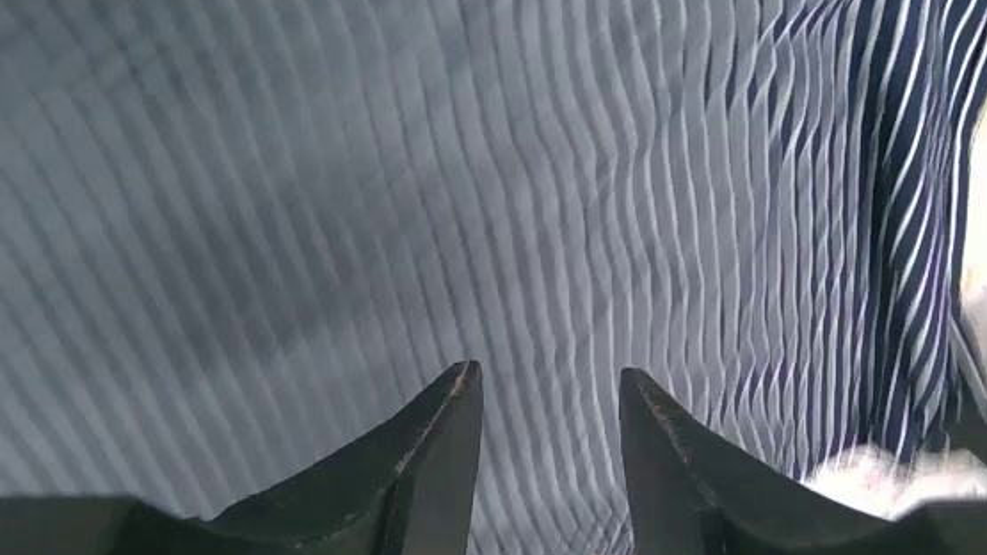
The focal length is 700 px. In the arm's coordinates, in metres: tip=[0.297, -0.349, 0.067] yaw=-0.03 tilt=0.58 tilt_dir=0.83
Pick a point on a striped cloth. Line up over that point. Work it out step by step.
Striped cloth: pixel (353, 127)
Going straight down, the gripper lands at: (478, 291)
Offset right in the picture ≈ -0.028 m
Offset up in the picture ≈ 0.048 m
Picture right, in the arm's axes = (cos(yaw), sin(yaw)) = (cos(-0.03), sin(-0.03)) = (1.000, -0.030)
Picture up, in the arm's axes = (-sin(yaw), cos(yaw)) = (0.030, 1.000)
Move = offset right × picture right + offset up × picture up = -0.028 × (1.000, -0.030) + 0.048 × (0.030, 1.000) = (-0.027, 0.049) m
Goal = tip + move = (0.297, -0.349) + (-0.027, 0.049) = (0.270, -0.300) m
Distance to move = √((-0.027)² + 0.049²) = 0.056 m
Lined up already (within 0.02 m)? 0.056 ≥ 0.02, so no
